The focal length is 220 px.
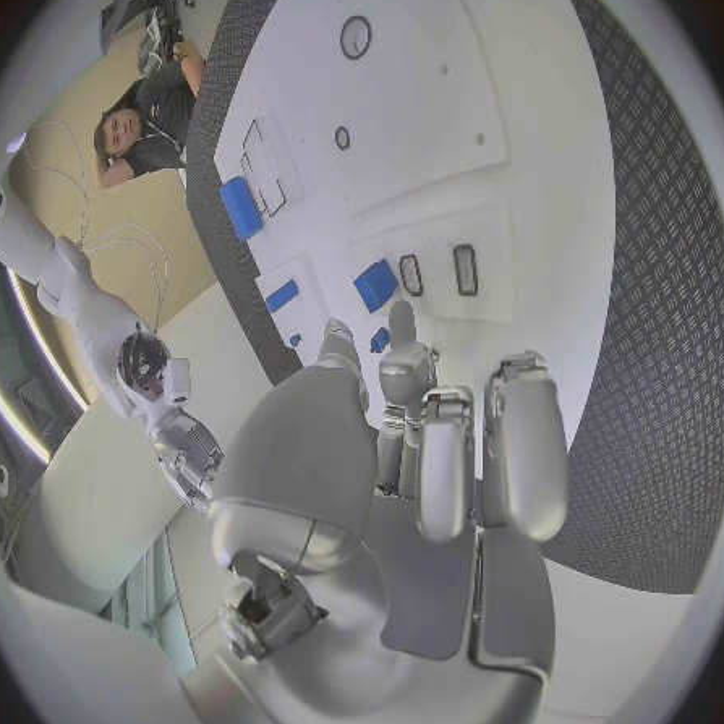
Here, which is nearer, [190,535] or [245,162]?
[245,162]

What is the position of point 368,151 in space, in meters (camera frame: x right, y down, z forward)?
(0.004, -0.100, 0.109)

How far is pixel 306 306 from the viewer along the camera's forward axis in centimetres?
24.8

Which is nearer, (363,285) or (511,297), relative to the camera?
(511,297)

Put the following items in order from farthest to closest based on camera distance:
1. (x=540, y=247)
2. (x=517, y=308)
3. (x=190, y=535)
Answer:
(x=190, y=535)
(x=517, y=308)
(x=540, y=247)

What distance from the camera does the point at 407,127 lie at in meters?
0.09

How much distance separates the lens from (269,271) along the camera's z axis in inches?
10.57

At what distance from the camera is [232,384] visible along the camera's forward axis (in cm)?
145.6

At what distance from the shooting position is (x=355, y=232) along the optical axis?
15.6 cm

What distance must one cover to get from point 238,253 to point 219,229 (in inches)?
3.26

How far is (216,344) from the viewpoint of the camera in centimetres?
133.1

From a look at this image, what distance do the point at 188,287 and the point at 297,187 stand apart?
4.838 ft

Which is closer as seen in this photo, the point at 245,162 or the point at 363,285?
the point at 363,285

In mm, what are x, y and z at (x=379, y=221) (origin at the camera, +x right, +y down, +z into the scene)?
(12, -76, 137)

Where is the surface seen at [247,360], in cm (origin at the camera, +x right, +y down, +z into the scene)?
(-86.2, -1.3, 152.3)

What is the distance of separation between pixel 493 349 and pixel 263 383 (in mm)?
1750

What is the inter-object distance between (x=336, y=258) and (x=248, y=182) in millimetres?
142

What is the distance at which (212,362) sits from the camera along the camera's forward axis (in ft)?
4.36

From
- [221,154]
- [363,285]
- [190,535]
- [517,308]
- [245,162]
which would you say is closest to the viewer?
[517,308]

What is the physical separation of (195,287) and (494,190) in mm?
1639

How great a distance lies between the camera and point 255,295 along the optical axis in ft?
1.30

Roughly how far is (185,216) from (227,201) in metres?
1.32

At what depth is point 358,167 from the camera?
0.12 meters
